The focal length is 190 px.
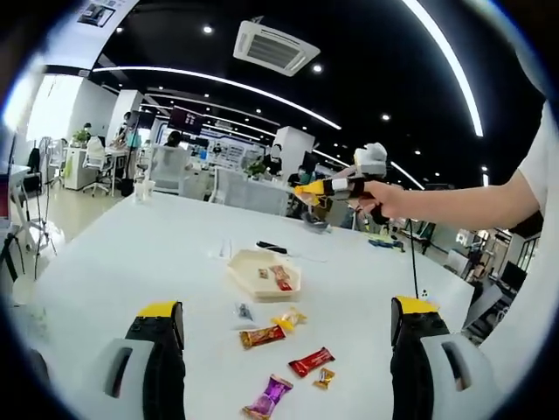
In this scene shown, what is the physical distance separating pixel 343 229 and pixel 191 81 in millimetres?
5093

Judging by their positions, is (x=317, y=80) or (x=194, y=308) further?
(x=317, y=80)

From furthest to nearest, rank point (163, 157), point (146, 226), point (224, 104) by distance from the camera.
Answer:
point (224, 104) > point (163, 157) > point (146, 226)

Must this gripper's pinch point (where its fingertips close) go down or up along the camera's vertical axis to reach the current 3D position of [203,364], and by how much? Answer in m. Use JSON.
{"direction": "down", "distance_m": 0.177}

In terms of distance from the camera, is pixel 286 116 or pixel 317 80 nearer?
pixel 317 80

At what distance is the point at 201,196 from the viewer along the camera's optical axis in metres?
2.648

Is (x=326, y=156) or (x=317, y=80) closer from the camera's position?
(x=317, y=80)

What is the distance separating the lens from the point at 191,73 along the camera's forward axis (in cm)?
261.6

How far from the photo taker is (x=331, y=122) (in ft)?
13.163

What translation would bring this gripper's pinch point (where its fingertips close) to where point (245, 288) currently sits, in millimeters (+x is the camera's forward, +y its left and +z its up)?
(296, 89, -126)

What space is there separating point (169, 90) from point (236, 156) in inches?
130.12

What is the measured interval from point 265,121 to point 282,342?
634.2cm

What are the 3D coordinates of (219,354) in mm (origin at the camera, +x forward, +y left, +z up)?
(225, 104, -226)

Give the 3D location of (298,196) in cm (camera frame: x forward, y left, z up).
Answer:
(40.8, -3.3, 4.2)

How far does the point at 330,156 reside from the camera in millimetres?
5702

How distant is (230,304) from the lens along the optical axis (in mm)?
354

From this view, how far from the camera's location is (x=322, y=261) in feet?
2.400

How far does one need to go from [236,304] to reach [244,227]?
504 millimetres

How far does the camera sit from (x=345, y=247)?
3.306ft

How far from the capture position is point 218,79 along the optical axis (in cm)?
284.9

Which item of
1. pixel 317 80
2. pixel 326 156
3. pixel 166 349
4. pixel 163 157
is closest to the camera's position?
pixel 166 349

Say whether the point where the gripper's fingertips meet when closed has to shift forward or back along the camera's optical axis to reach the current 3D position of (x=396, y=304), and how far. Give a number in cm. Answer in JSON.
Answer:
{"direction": "back", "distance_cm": 3.2}

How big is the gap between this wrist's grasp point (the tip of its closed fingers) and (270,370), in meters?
0.227

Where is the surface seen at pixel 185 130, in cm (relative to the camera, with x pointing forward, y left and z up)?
(234.2, 150.4, 129.7)

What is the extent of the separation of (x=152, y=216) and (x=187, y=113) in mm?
2444

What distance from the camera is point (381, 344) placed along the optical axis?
1.050ft

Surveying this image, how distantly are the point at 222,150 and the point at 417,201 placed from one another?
6491 mm
